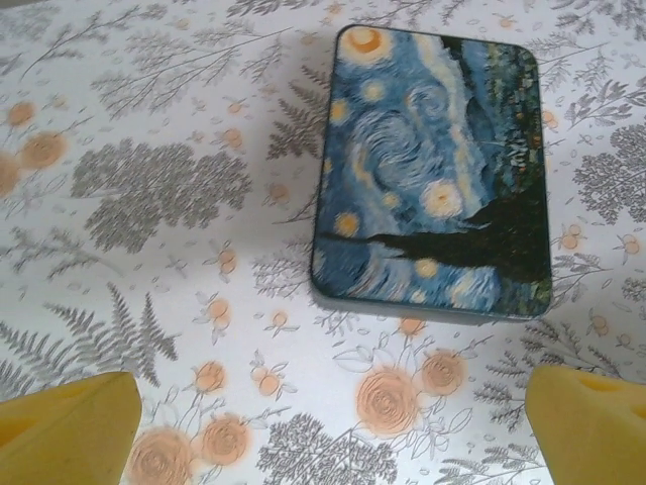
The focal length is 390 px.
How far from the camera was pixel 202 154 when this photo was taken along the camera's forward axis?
299 millimetres

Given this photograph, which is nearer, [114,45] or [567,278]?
[567,278]

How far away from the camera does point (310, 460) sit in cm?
24.4

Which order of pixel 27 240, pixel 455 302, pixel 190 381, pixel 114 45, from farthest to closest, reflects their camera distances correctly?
1. pixel 114 45
2. pixel 27 240
3. pixel 190 381
4. pixel 455 302

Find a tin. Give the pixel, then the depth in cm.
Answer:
[434,172], 21.9 cm

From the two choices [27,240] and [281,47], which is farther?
[281,47]

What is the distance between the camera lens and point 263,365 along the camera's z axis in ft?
0.849

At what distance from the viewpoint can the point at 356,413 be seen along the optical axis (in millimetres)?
253

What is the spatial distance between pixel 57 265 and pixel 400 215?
0.778 ft

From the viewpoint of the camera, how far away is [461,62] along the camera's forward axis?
9.50 inches

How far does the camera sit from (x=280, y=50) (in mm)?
329

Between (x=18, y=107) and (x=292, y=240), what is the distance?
0.791 feet

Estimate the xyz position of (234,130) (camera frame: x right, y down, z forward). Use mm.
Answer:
(-72, -87, 306)

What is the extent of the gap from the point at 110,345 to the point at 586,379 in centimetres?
26.8

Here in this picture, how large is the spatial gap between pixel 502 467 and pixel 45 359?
0.302 meters

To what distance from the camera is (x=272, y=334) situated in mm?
265

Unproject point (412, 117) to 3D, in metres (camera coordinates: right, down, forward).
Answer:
(0.050, -0.073, 0.228)

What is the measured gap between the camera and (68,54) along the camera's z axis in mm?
320
